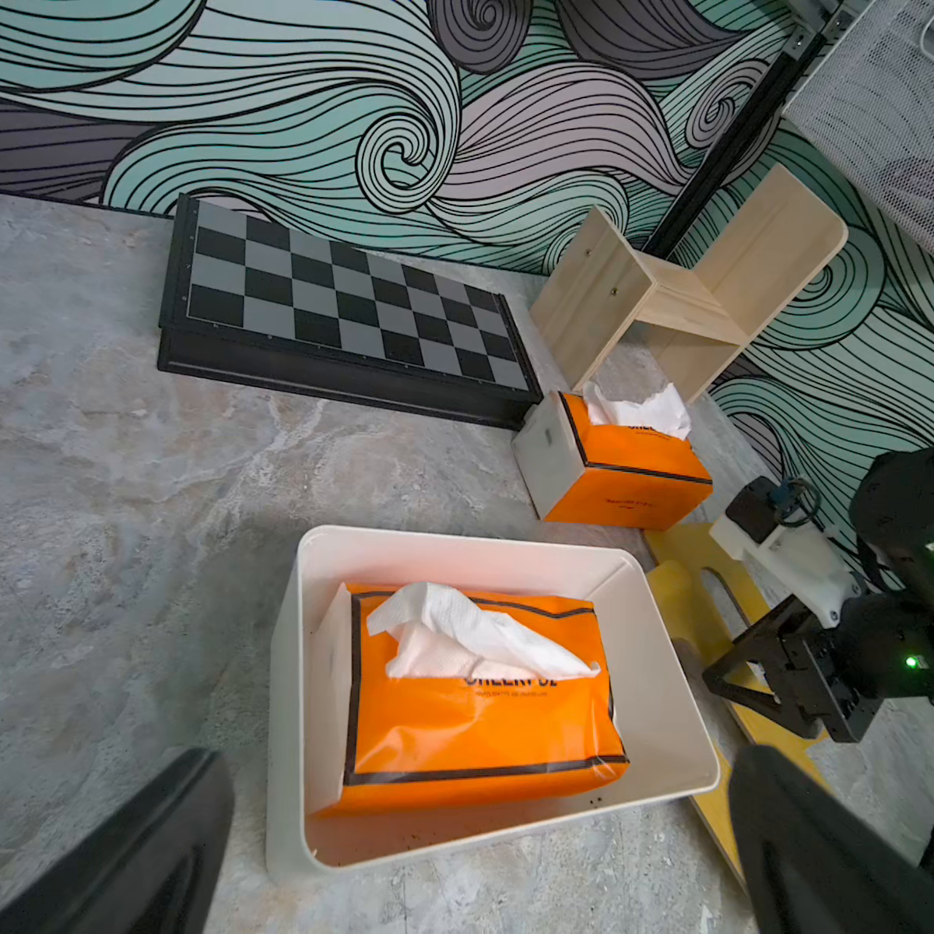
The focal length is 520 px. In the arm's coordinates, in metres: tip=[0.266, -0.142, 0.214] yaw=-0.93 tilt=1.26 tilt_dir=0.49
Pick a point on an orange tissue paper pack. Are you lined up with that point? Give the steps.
Orange tissue paper pack: pixel (470, 728)
Spot straight below the gripper: (317, 887)
Offset right in the picture ~ 0.061 m
Offset up in the picture ~ 0.062 m
Picture right, in the arm's axes = (cos(yaw), sin(yaw)) = (cos(-0.93), sin(-0.93)) = (0.598, -0.802)
Picture up, in the arm's axes = (-sin(yaw), cos(yaw)) = (0.802, 0.598)
Move = offset right * picture right + offset up * picture up = 0.061 * (0.598, -0.802) + 0.062 * (0.802, 0.598) = (0.086, -0.012) m
Target = tip + move = (0.266, -0.142) + (0.086, -0.012) = (0.352, -0.154) m
Distance to move = sqrt(0.086**2 + (-0.012)**2) = 0.087 m
Lined up (within 0.02 m)? 0.087 >= 0.02, so no
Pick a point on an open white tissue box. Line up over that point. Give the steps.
Open white tissue box: pixel (664, 647)
Spot straight below the gripper: (317, 887)
Offset right in the picture ~ 0.187 m
Offset up in the picture ~ 0.122 m
Picture right, in the arm's axes = (cos(yaw), sin(yaw)) = (cos(-0.93), sin(-0.93)) = (0.598, -0.802)
Picture up, in the arm's axes = (-sin(yaw), cos(yaw)) = (0.802, 0.598)
Move = offset right * picture right + offset up * picture up = 0.187 * (0.598, -0.802) + 0.122 * (0.802, 0.598) = (0.210, -0.077) m
Target = tip + move = (0.266, -0.142) + (0.210, -0.077) = (0.476, -0.219) m
Distance to move = sqrt(0.210**2 + (-0.077)**2) = 0.224 m
Lined up already (within 0.02 m)? 0.224 >= 0.02, so no
